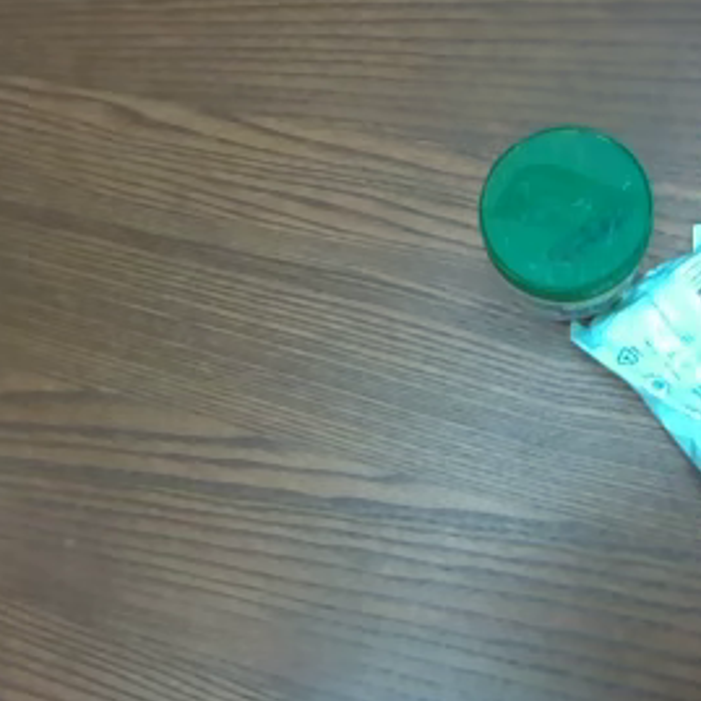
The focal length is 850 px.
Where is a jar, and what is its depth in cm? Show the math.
Position in the image: (566, 186)
Edges: (480, 222), (650, 222)
Span in pixels = 650 - 480 = 170 px
Actual span: about 6.3 cm
Distance from the camera = focal length * actual span / span in pixels = 850 * 6.3 / 170 = 31.5 cm
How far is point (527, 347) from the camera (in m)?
0.399
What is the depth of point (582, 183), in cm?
32.0
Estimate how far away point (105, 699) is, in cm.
43.2
